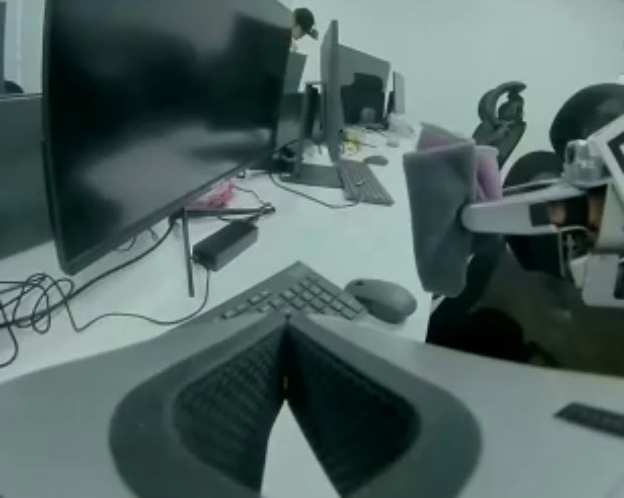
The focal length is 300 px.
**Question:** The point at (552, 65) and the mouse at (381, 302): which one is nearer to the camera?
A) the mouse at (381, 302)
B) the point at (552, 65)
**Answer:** A

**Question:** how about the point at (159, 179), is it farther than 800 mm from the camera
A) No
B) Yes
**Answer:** A

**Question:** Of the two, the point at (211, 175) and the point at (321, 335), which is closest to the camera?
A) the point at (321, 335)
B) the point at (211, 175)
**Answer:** A

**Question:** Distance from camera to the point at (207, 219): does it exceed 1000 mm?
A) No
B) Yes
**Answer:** A

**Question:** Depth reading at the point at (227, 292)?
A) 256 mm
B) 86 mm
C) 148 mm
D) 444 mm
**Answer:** D

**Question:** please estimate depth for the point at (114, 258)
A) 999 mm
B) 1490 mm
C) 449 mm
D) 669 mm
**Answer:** C

